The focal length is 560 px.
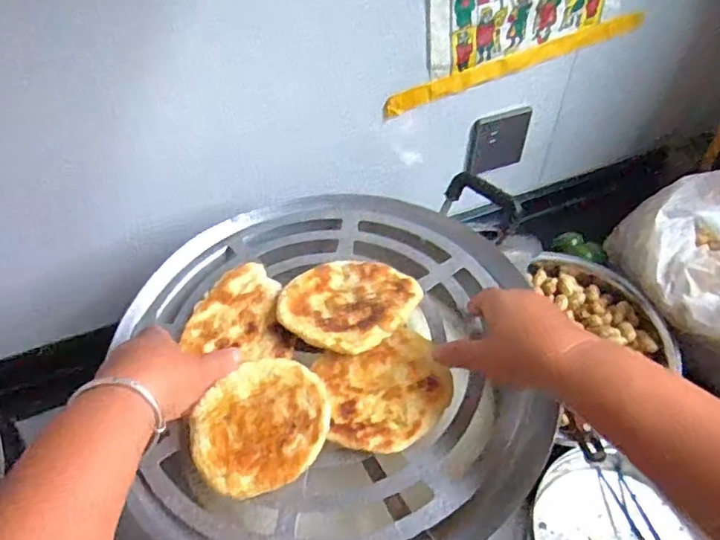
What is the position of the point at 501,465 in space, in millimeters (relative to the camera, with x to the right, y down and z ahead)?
(107, 149, 424)

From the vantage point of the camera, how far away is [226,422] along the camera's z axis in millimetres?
417

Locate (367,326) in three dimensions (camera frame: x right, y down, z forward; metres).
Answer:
(0.006, 0.046, 0.458)

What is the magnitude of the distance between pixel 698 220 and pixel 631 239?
0.084 meters

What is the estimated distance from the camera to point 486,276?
0.532m

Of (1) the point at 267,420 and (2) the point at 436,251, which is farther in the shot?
(2) the point at 436,251

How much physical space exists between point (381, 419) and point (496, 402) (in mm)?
96

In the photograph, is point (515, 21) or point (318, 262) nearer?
point (318, 262)

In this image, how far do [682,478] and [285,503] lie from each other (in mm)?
255

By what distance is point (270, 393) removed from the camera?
429 mm

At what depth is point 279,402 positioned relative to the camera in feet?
1.394

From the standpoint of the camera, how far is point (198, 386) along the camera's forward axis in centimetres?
39.6

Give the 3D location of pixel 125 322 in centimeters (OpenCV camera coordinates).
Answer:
(-20.9, 4.7, 49.8)

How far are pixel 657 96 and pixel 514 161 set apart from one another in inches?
9.68

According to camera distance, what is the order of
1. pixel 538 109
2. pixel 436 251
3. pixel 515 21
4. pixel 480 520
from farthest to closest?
pixel 538 109 → pixel 515 21 → pixel 436 251 → pixel 480 520

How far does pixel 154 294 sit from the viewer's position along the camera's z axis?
0.523 m

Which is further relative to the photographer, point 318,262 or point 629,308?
point 629,308

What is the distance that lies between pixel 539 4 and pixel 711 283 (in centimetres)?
35.2

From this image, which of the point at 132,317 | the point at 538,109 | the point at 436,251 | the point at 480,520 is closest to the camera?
the point at 480,520

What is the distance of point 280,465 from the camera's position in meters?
0.400

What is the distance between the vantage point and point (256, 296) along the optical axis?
51.1 cm

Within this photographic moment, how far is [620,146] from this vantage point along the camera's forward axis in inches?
34.26

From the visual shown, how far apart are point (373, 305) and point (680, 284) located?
14.22 inches
